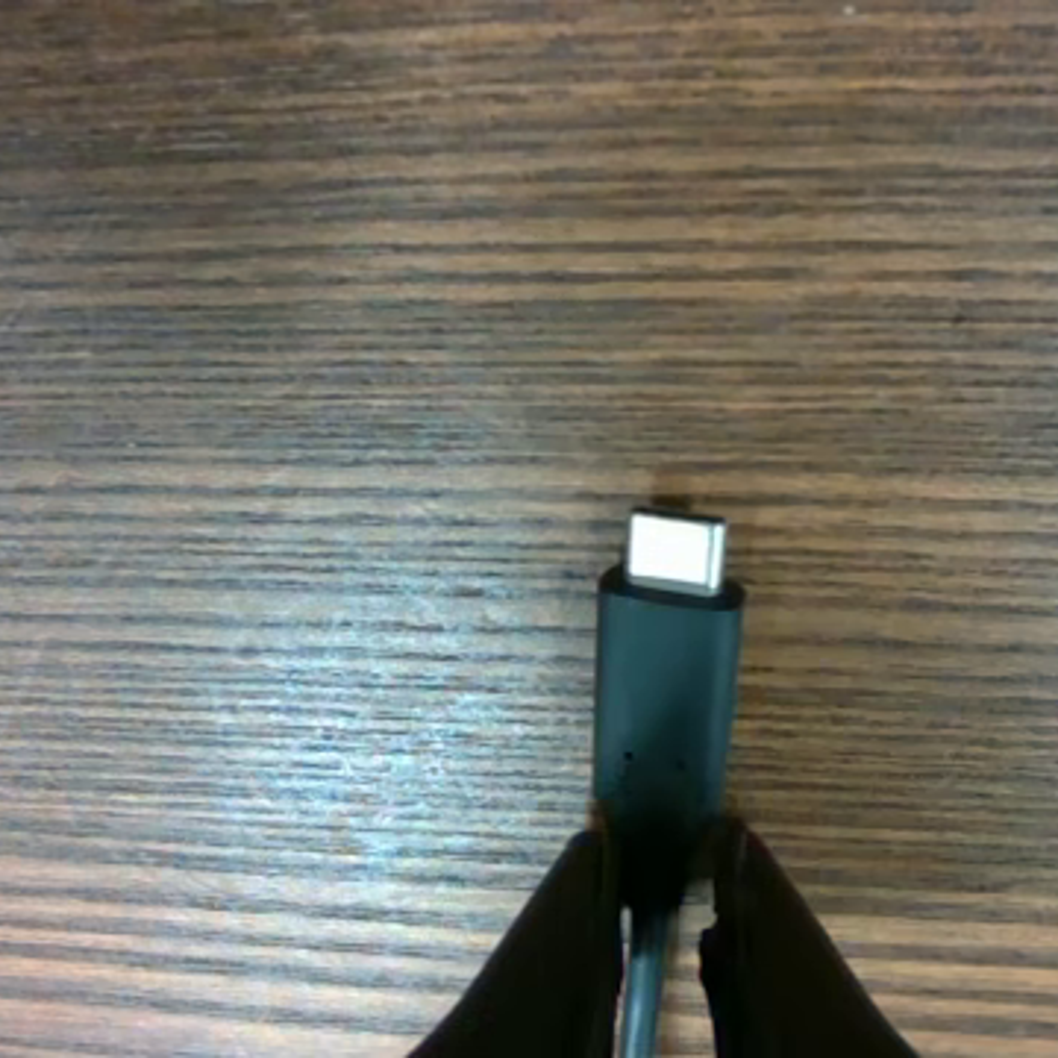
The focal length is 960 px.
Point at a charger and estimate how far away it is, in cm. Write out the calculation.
Pixel: (671, 706)
Edges: (594, 781), (723, 786)
Apparent size = √((723 - 594)² + (786 - 781)²) = 129 px
Real size ≈ 1.2 cm
Depth = focal length × real size / apparent size = 960 × 1.2 / 129 = 8.9 cm
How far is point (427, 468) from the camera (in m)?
0.083
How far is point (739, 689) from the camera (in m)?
0.088
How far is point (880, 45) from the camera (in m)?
0.067
